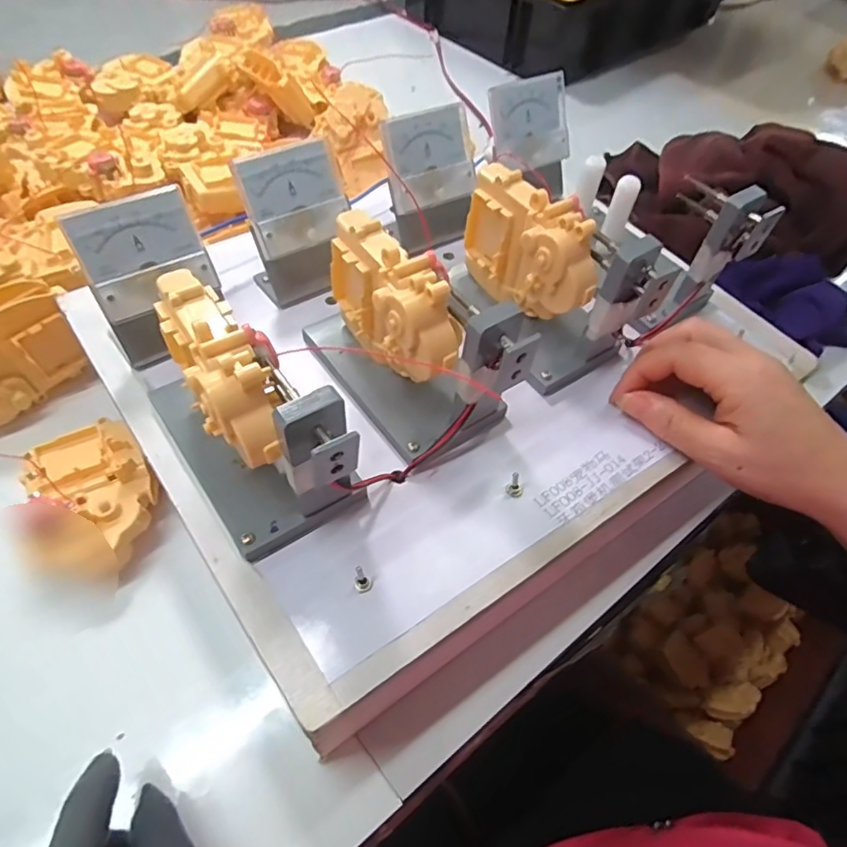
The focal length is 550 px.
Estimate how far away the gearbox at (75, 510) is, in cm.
32.8
